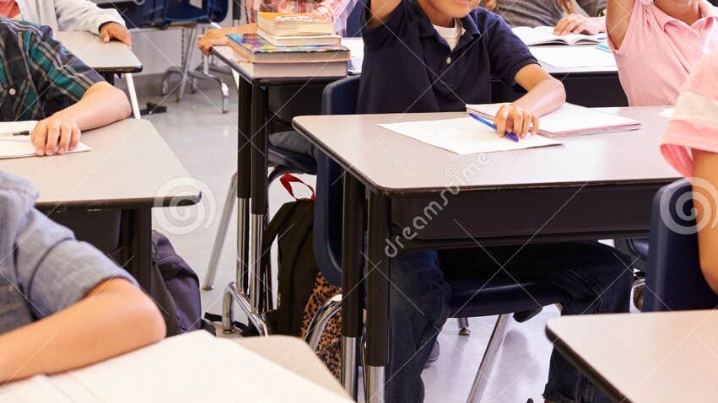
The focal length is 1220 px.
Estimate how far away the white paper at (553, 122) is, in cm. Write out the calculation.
Endpoints: (479, 120), (638, 121)
Real size ≈ 32.8 cm
Apparent size = √((638 − 479)² + (121 − 120)²) = 159 px
Depth = focal length × real size / apparent size = 1220 × 32.8 / 159 = 251.7 cm
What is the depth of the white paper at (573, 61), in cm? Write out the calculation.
Endpoints: (537, 60), (615, 60)
Real size ≈ 21.2 cm
Apparent size = 615 − 537 = 78 px
Depth = focal length × real size / apparent size = 1220 × 21.2 / 78 = 331.6 cm
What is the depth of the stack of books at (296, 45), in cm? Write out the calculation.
Endpoints: (226, 45), (348, 47)
Real size ≈ 31.7 cm
Apparent size = √((348 − 226)² + (47 − 45)²) = 122 px
Depth = focal length × real size / apparent size = 1220 × 31.7 / 122 = 317.0 cm
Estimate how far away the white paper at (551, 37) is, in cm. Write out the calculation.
Endpoints: (518, 37), (605, 34)
Real size ≈ 25.9 cm
Apparent size = √((605 − 518)² + (37 − 34)²) = 87 px
Depth = focal length × real size / apparent size = 1220 × 25.9 / 87 = 363.2 cm
